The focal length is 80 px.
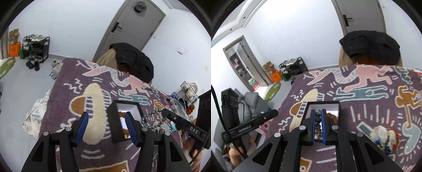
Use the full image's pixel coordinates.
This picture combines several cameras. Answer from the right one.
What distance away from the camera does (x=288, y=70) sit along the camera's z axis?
6.196 ft

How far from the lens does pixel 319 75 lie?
0.441m

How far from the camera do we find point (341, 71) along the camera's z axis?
392mm

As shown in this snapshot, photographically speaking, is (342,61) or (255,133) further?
(255,133)

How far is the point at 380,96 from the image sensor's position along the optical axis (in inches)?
9.31

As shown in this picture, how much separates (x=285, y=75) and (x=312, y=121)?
2.218 m

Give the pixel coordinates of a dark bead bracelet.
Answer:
(318, 116)

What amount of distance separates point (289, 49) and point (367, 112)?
1.963m

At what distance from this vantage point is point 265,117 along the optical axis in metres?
0.148

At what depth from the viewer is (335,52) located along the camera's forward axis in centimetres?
150.2

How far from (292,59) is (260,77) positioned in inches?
62.62

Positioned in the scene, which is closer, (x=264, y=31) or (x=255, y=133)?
(x=255, y=133)

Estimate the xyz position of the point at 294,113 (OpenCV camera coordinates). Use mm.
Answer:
(-98, 95, 324)

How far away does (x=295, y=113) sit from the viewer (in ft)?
1.051

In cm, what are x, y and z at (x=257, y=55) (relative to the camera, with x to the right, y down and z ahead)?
(-196.5, -115.7, 193.2)

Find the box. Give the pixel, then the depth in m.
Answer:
(323,102), 0.249 m

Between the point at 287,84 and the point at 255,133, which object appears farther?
the point at 287,84

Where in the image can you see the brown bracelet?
[333,116]

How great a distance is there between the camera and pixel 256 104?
114.2 centimetres

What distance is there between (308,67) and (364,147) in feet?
6.658
